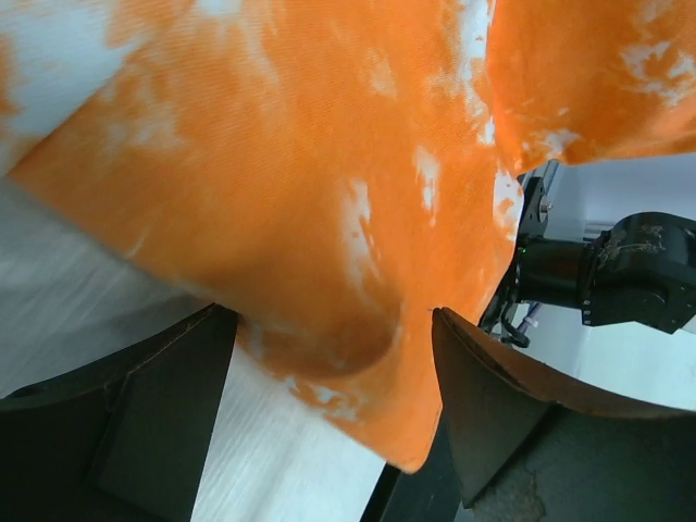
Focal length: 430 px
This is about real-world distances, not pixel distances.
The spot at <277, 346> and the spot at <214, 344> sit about 0.03 m from each other.
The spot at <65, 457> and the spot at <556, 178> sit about 0.55 m from each other.
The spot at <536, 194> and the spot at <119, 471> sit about 0.44 m from each other.
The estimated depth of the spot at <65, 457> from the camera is 0.06 m.
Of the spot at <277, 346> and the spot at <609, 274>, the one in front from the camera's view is the spot at <277, 346>.
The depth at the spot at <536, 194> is 0.43 m.
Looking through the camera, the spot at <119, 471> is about 0.08 m away.
